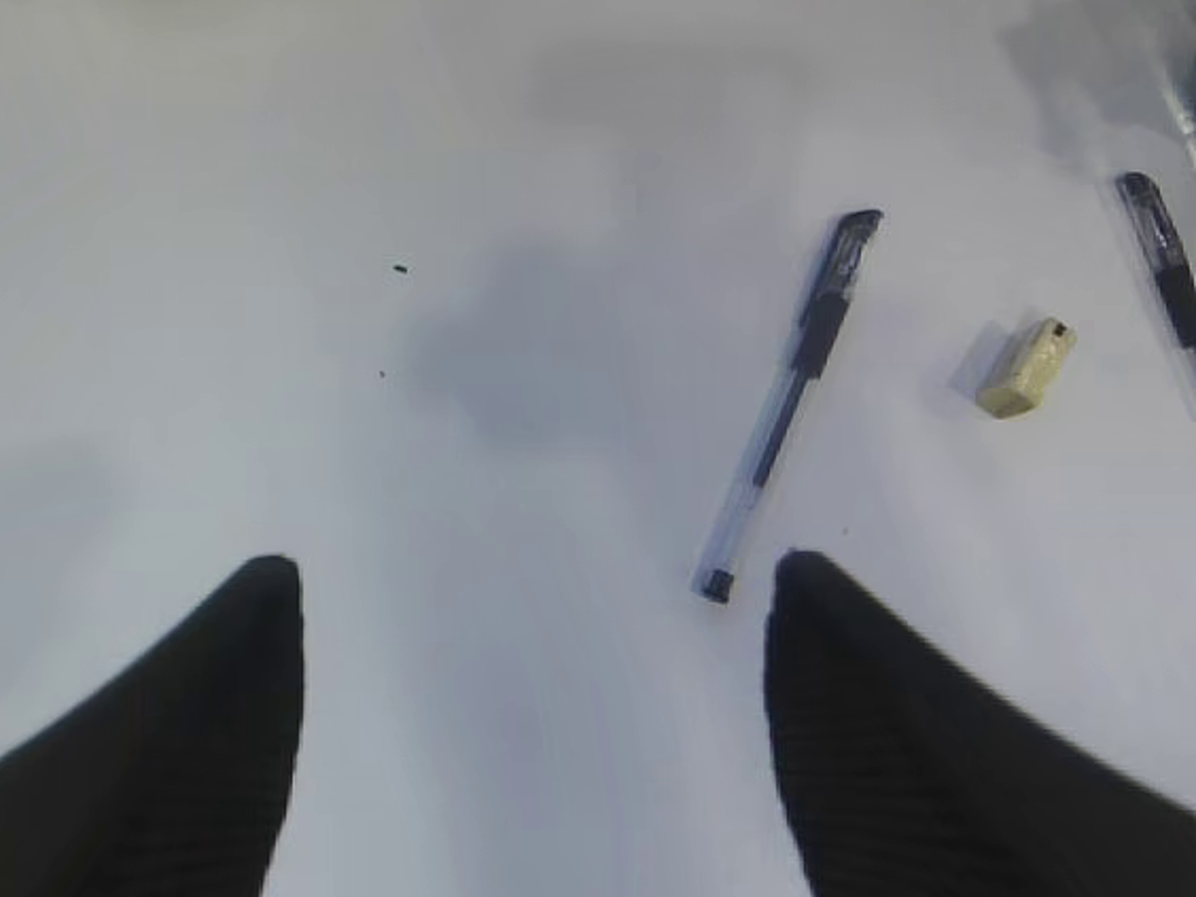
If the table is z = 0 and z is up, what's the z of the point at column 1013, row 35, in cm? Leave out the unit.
0.0
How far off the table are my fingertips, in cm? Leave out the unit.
20.1
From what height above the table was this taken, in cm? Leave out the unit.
32.4
